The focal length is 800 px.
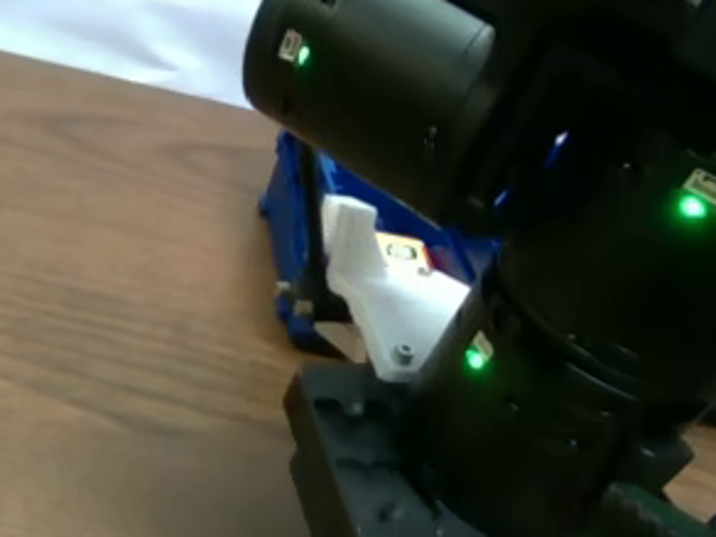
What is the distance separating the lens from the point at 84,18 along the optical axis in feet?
1.819

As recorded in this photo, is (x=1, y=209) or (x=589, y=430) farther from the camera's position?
(x=1, y=209)

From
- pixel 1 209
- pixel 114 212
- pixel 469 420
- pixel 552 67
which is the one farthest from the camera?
pixel 114 212

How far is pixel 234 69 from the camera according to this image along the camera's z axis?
0.594 meters

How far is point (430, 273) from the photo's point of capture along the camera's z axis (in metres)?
0.278

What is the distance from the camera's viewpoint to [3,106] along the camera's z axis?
1.599 feet

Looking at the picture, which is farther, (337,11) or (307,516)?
(307,516)

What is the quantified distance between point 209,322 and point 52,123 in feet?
0.664

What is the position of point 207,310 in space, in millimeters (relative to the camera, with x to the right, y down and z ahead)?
(-76, 21, 396)

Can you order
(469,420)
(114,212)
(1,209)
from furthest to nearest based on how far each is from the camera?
(114,212), (1,209), (469,420)

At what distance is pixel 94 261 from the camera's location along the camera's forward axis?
1.290 ft

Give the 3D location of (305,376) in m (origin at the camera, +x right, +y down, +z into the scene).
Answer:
(-0.015, 0.030, 0.225)

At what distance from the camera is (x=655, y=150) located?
16.5 centimetres

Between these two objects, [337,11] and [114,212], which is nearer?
[337,11]

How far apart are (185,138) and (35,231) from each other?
171mm

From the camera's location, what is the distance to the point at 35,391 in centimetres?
31.0

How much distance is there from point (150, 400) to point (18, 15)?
0.362m

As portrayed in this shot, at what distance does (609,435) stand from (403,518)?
51 millimetres

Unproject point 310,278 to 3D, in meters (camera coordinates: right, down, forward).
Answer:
(-0.018, 0.004, 0.292)

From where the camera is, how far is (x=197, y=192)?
0.487 metres

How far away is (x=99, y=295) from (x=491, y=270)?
234 millimetres

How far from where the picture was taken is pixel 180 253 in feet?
1.404

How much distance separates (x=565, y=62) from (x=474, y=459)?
3.67 inches
